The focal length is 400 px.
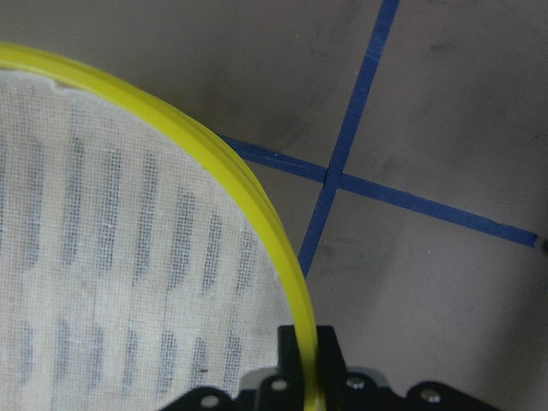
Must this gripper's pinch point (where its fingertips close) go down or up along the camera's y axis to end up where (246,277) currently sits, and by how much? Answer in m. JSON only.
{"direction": "up", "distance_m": 0.030}

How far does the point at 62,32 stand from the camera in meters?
0.221

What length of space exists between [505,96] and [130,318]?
0.839 ft

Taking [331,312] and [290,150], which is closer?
[290,150]

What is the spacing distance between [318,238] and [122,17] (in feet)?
0.576

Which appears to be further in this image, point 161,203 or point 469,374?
point 469,374

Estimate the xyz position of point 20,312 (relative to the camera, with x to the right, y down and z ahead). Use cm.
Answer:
(-10.6, 4.5, 16.2)

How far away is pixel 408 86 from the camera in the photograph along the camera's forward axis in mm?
248

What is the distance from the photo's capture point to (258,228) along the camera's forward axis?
0.128m

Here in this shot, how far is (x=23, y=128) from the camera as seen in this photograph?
5.75 inches

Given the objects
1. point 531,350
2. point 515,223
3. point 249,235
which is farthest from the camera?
point 531,350

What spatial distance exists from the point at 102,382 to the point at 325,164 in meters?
0.168

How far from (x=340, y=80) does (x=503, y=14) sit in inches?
4.35

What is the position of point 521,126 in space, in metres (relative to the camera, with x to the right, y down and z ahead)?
(0.160, -0.051, 0.261)

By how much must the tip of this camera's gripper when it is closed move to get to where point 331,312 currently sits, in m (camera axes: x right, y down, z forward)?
(0.025, 0.016, 0.112)

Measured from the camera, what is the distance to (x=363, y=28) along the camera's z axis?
238mm

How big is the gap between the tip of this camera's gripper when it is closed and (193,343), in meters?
0.048

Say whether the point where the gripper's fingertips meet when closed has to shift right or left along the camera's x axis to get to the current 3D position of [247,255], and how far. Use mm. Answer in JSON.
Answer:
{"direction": "left", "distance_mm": 23}

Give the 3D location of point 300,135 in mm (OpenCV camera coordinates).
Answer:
(13, -42, 246)

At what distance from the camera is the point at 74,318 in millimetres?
164

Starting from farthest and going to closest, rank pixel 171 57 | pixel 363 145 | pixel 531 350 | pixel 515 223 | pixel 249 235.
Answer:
1. pixel 531 350
2. pixel 515 223
3. pixel 363 145
4. pixel 171 57
5. pixel 249 235

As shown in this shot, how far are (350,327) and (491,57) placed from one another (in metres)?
0.199

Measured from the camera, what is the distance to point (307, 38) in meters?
0.236

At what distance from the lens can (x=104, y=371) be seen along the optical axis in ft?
0.558

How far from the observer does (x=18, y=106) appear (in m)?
0.143

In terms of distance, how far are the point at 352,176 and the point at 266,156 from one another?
57mm
